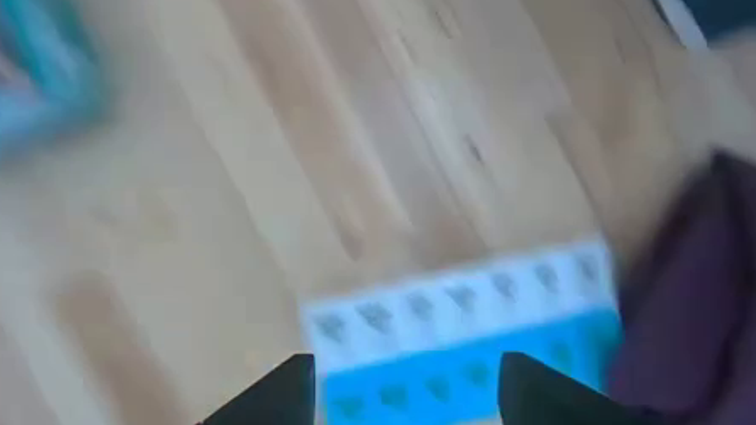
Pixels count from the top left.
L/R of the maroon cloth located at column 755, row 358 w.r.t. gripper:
right
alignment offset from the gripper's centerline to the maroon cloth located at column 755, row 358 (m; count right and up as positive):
0.20, -0.09
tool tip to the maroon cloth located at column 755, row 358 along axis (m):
0.16
